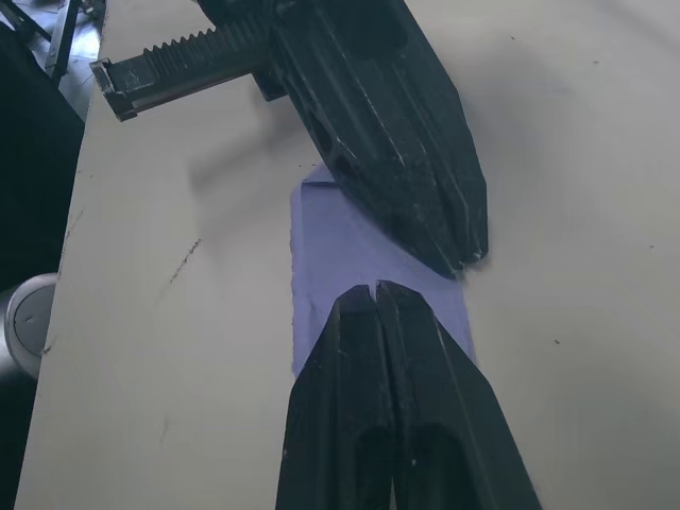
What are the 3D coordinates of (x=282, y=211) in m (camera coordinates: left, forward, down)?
(0.017, 0.120, -0.012)

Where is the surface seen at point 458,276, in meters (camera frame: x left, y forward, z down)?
(-0.029, 0.101, 0.006)

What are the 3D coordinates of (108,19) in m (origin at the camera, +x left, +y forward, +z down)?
(0.114, 0.202, -0.114)

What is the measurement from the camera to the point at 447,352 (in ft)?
0.23

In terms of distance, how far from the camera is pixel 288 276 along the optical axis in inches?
4.36

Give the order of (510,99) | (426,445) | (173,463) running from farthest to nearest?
(510,99) > (173,463) > (426,445)

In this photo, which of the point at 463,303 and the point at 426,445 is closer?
the point at 426,445

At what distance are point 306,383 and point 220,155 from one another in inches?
3.72

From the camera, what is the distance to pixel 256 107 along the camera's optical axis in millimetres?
145

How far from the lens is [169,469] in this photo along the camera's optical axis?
0.09 metres

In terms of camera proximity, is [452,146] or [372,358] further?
[452,146]

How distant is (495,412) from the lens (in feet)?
0.21

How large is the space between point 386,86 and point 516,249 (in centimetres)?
5.1

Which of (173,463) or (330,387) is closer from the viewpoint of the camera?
(330,387)

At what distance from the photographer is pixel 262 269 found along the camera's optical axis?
11.3 cm

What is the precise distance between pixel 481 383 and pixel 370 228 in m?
0.05

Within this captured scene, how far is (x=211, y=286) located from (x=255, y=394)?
3.3 centimetres

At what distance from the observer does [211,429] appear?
9.5 cm

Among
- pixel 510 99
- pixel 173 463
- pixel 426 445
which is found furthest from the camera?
pixel 510 99

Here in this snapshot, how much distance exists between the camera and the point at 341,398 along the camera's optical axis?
6.2cm

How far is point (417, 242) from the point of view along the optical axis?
10.2 cm

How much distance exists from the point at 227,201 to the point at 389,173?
54mm
